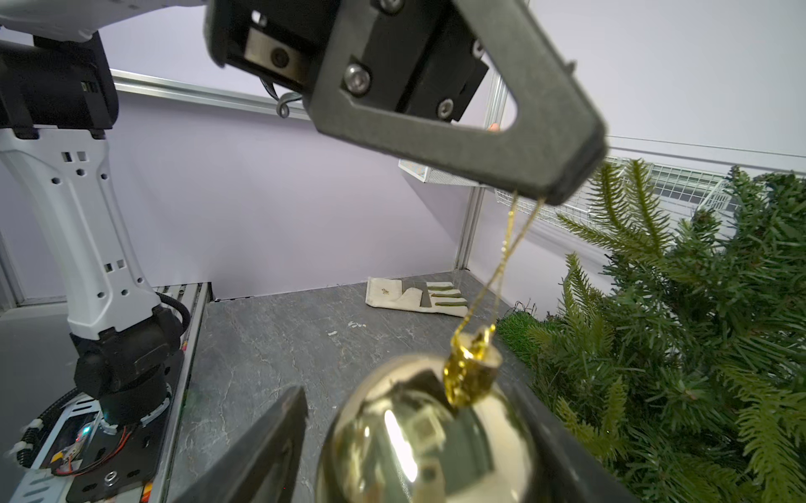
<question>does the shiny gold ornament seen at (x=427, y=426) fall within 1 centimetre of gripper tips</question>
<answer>no</answer>
